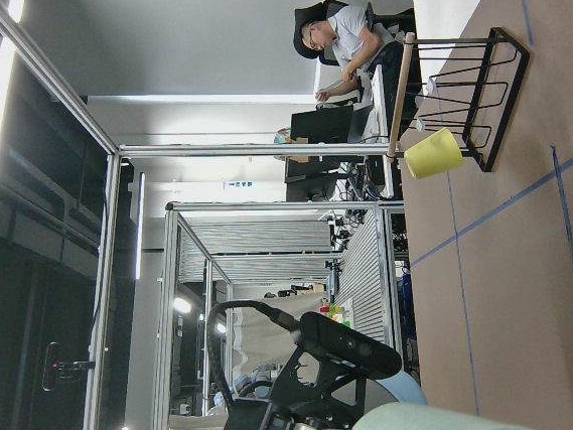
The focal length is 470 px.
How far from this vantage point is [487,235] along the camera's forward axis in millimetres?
879

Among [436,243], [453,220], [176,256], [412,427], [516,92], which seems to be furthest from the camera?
[176,256]

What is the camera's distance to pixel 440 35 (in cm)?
140.1

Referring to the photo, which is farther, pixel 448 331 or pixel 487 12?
pixel 448 331

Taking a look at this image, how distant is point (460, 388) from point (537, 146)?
0.60m

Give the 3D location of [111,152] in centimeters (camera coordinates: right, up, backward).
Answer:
(-54.4, 19.4, -145.9)

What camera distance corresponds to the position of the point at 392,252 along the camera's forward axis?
80.32 inches

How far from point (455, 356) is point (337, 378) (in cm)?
76.1

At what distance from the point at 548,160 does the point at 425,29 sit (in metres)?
1.03

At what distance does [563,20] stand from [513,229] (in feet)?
1.08

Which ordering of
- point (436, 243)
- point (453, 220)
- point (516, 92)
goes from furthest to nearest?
point (436, 243)
point (453, 220)
point (516, 92)

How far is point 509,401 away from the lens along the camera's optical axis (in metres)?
0.81

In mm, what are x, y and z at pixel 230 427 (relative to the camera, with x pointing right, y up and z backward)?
(-40, -150, -332)

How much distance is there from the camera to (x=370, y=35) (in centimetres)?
291.1

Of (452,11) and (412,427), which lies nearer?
(412,427)

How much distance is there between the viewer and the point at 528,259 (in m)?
0.73

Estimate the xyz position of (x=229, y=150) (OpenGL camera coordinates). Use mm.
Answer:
(-181, 204, -1476)

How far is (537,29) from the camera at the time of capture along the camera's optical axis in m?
0.69

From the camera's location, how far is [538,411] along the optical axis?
718 millimetres

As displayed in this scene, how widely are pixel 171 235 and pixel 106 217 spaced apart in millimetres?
630

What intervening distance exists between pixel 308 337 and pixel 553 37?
1.844ft

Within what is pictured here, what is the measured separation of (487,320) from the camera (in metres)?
0.89

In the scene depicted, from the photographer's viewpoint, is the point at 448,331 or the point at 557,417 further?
the point at 448,331
